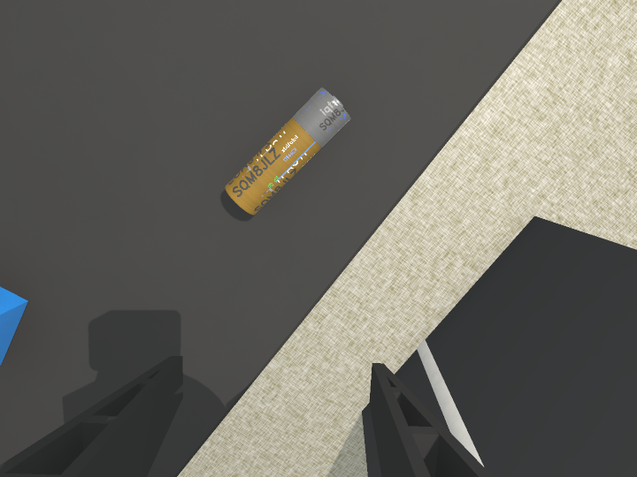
What distance separates the battery seen at 287,152 from the camera?
Answer:
roughly 213 mm
how far away is point 333,53 from the camera in this shot
Answer:
roughly 222 mm
What's the range from the camera to point 116,290?
Answer:
roughly 253 mm
What depth does the camera see point 169,51 at?
Answer:
roughly 226 mm
Where along the depth axis is point 190,392, counting from the camera?
Answer:
roughly 264 mm
Depth estimate for point 70,397, please.
Answer:
roughly 268 mm
I'd like the distance from the camera to point 478,310.
Answer:
roughly 842 mm
What is the depth value of point 224,309?
Answer:
roughly 252 mm
